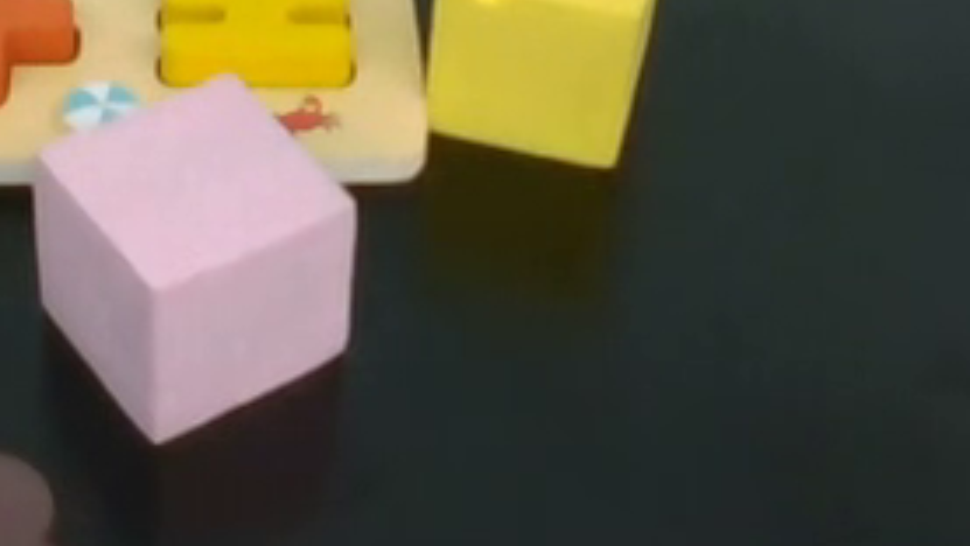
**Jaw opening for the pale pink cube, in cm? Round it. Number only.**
4

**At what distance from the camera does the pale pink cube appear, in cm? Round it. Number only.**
27

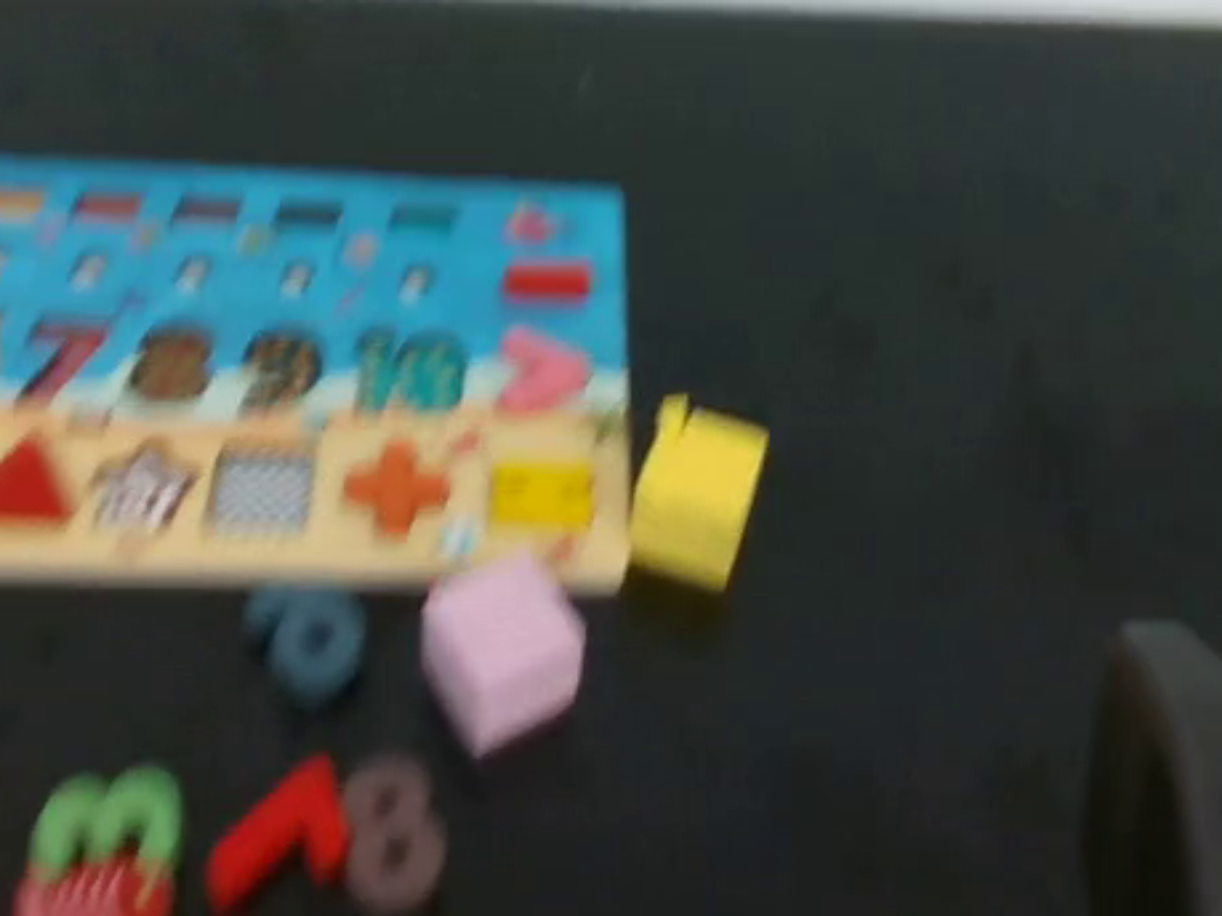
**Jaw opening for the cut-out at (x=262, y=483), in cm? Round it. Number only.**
3

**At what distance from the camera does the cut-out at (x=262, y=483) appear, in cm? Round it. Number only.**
52

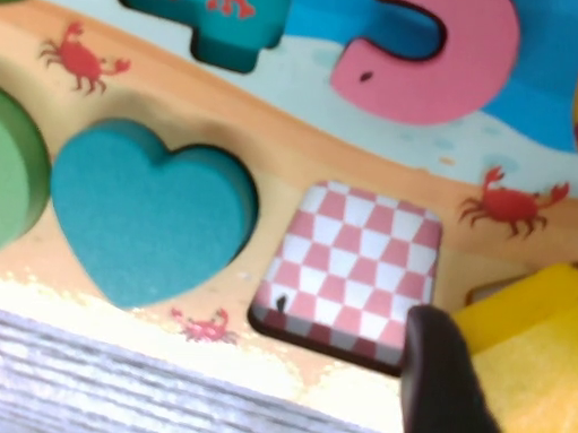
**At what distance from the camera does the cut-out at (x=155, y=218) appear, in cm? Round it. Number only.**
12

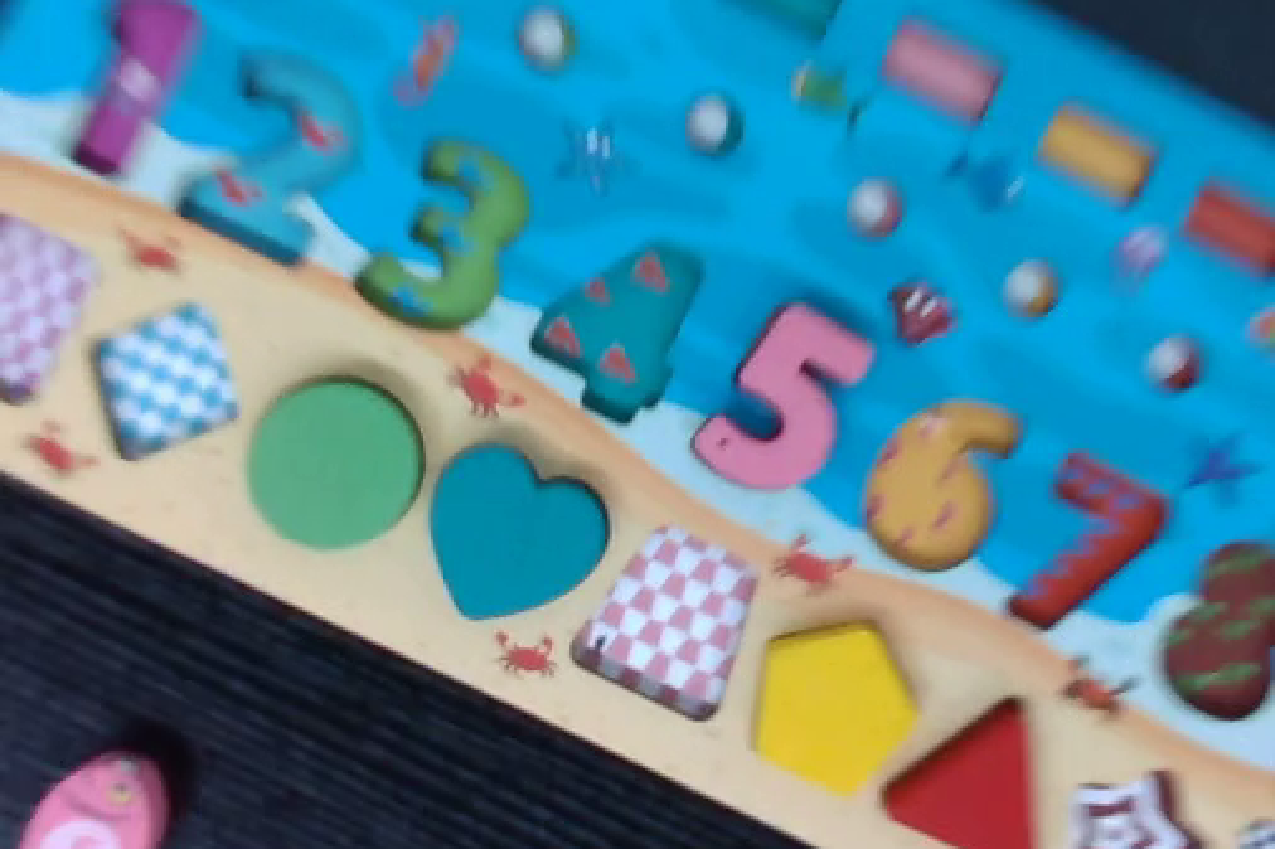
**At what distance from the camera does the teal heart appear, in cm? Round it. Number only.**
32

